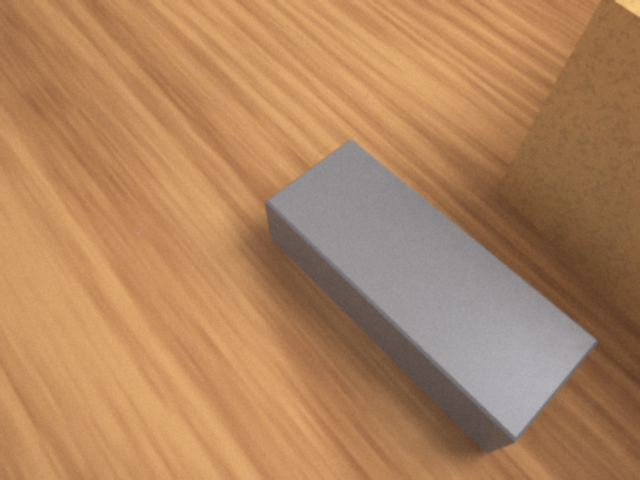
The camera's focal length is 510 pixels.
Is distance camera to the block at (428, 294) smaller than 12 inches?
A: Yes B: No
A
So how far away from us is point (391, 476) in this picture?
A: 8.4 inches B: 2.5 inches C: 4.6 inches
A
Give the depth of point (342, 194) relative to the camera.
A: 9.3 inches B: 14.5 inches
A
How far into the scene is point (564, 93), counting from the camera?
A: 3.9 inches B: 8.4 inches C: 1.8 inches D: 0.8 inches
B
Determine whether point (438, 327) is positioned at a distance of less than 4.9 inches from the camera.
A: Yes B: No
B
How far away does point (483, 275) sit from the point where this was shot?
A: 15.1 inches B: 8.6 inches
B
